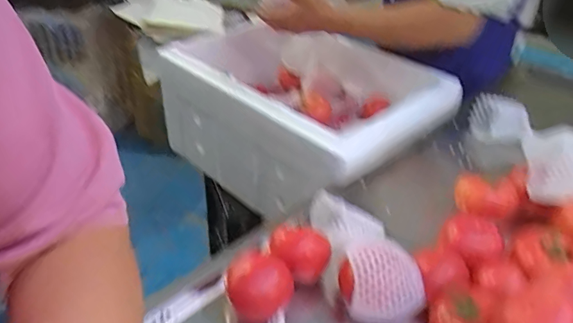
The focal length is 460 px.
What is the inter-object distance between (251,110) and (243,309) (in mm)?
421

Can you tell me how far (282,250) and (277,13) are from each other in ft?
1.97

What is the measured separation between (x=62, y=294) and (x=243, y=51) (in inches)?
38.02

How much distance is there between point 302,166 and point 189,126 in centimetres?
35.5

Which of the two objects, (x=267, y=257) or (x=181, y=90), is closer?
(x=267, y=257)

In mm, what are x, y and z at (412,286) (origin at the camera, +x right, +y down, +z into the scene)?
(129, 128, 475)

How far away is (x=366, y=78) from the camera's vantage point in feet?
3.37

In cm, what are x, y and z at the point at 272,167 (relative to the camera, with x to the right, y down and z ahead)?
(-2.6, 1.2, 84.0)

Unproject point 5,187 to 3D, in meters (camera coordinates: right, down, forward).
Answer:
(-0.161, 0.015, 0.262)

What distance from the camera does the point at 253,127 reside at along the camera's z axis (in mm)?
841

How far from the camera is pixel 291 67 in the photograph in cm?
112.3

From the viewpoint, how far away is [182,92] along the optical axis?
990 mm

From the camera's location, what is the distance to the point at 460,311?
1.473 feet

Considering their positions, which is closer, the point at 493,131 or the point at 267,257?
the point at 267,257

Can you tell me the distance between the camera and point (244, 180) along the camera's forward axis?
93.3 cm

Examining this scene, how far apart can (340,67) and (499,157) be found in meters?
0.39

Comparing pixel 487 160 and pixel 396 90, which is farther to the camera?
pixel 396 90

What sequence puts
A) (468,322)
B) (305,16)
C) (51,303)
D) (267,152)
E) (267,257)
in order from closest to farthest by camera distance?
(51,303)
(468,322)
(267,257)
(267,152)
(305,16)

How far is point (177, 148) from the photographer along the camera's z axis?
110.4 cm

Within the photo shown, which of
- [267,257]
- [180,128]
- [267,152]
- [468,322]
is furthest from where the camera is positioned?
[180,128]

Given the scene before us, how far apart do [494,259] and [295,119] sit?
0.36 m

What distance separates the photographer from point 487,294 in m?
0.47

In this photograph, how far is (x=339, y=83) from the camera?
105.8 centimetres
